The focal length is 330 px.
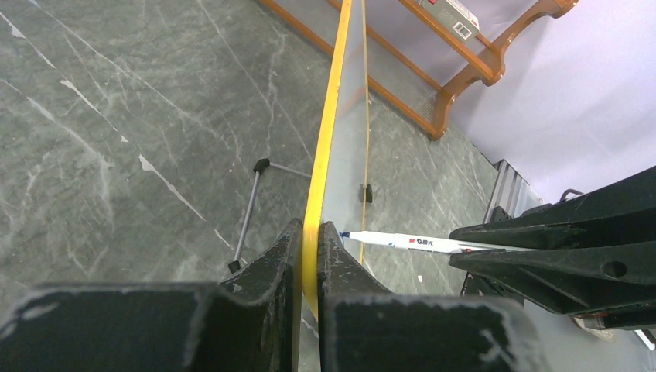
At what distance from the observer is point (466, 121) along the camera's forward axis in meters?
0.820

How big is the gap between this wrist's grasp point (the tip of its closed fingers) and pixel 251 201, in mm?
263

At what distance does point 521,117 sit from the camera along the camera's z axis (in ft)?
2.456

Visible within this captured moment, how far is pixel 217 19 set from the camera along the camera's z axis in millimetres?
521

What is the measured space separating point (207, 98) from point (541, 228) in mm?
399

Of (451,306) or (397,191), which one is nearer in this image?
(451,306)

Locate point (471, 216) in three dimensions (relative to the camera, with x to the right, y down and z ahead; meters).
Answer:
(0.274, 0.054, 0.631)

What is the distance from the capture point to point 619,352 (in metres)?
0.669

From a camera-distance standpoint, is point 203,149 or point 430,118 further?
point 430,118

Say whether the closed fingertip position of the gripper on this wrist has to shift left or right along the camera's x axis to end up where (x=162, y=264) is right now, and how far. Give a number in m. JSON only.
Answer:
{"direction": "left", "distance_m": 0.152}

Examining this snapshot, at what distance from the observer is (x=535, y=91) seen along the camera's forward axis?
0.705 m

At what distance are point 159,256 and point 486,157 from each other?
2.580 feet

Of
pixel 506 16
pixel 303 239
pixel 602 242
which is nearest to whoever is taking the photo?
pixel 303 239

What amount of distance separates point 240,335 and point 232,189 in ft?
1.196

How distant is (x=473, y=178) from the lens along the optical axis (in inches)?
27.67

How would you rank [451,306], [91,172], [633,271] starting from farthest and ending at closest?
[91,172]
[633,271]
[451,306]

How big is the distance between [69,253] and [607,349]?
35.36 inches

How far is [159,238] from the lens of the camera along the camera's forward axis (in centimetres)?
32.8

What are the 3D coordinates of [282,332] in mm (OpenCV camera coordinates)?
(-8, 27, 63)

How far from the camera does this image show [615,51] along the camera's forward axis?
60.4 centimetres

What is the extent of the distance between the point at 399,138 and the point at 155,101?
1.356 ft

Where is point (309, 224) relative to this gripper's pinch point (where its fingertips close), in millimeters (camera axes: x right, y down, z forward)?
(-1, -4, -22)

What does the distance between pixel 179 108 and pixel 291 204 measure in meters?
0.181

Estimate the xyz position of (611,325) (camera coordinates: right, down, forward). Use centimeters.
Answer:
(16.7, 8.0, 19.4)

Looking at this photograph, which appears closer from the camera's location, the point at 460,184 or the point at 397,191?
the point at 397,191

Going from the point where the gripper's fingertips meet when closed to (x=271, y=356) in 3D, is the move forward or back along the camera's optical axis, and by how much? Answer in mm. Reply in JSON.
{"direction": "back", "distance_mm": 88}

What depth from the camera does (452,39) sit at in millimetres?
579
